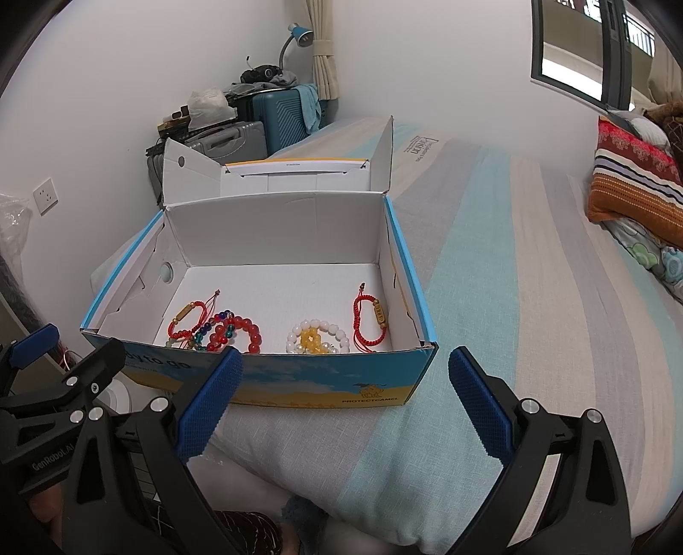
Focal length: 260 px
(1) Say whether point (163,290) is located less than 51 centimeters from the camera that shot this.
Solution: yes
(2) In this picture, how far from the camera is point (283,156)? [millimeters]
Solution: 782
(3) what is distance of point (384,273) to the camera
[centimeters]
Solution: 34.8
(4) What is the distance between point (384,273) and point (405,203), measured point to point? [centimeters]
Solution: 30.4
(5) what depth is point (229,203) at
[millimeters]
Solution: 328
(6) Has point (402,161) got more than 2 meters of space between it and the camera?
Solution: no
